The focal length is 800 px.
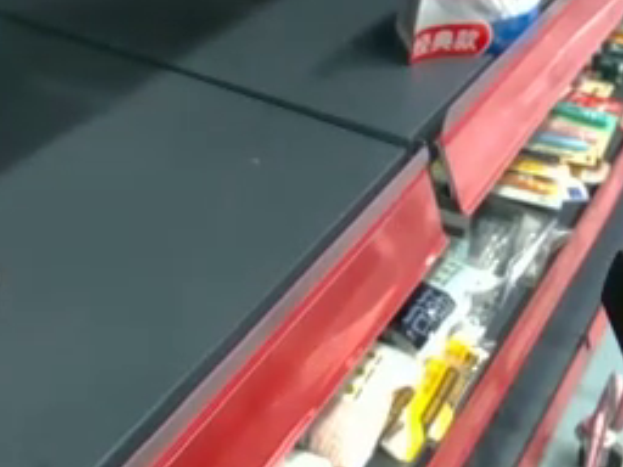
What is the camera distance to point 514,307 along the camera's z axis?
847 mm

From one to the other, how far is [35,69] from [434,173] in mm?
209

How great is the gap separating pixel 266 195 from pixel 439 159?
87 millimetres

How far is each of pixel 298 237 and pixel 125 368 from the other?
0.289 feet

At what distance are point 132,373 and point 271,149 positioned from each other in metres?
0.138

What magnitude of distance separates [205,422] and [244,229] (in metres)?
0.088

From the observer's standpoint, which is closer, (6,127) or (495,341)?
(6,127)

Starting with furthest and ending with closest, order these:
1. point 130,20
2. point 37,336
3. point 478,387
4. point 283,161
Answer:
point 478,387 > point 130,20 > point 283,161 > point 37,336

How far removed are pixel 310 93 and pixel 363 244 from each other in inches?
4.10

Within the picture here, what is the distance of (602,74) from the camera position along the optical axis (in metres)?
1.253

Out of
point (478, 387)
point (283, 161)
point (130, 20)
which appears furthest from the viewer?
point (478, 387)

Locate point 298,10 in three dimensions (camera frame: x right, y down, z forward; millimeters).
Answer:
(-8, -125, 468)

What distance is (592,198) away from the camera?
3.385 ft

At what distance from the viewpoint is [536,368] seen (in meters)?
1.289

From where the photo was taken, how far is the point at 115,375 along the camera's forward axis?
0.798 feet

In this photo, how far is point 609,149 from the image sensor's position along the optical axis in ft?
3.611

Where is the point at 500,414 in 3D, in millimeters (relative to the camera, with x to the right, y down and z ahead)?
(285, 276, 1209)

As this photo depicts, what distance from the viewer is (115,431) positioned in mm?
226

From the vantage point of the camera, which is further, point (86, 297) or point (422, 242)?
point (422, 242)

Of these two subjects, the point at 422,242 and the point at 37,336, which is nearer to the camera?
the point at 37,336

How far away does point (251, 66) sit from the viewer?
1.352ft

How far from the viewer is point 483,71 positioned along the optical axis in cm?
41.8

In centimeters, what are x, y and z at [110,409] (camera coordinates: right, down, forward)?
(-6.0, 5.3, 23.2)
